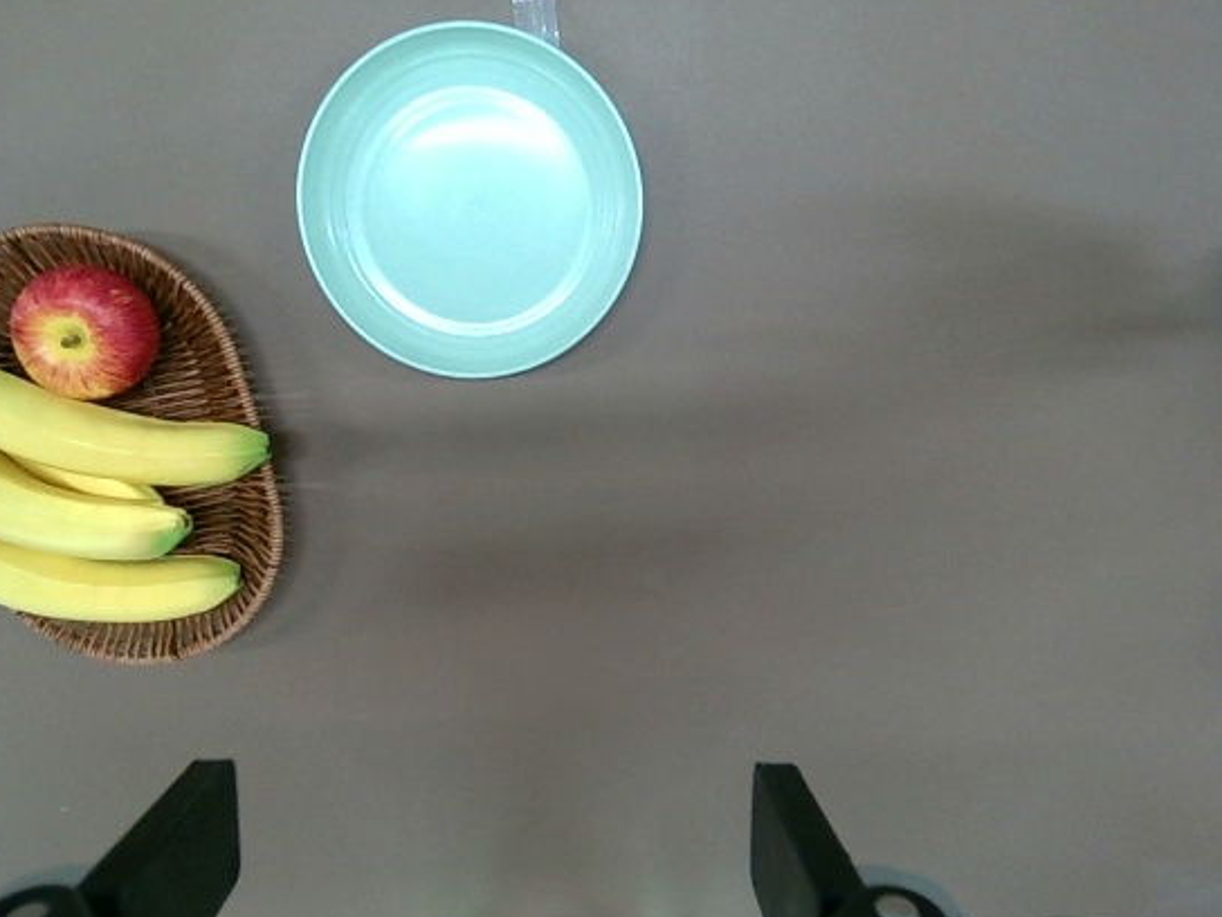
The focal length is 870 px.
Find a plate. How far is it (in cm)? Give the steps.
Position in the image: (468, 178)
Edge pixels: (469, 23), (469, 376)
Apparent span = 376 - 23 = 353 px
Actual span ≈ 19.6 cm
Depth = focal length × actual span / apparent span = 870 × 19.6 / 353 = 48.3 cm
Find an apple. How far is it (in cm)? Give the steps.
Position in the image: (84, 320)
Edge pixels: (63, 265), (107, 395)
Apparent span = √((107 - 63)² + (395 - 265)²) = 137 px
Actual span ≈ 7.4 cm
Depth = focal length × actual span / apparent span = 870 × 7.4 / 137 = 47.0 cm
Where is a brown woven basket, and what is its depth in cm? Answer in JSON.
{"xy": [198, 380], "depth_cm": 53.5}
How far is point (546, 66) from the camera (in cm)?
48.2
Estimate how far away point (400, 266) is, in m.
0.52
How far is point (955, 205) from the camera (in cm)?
51.5
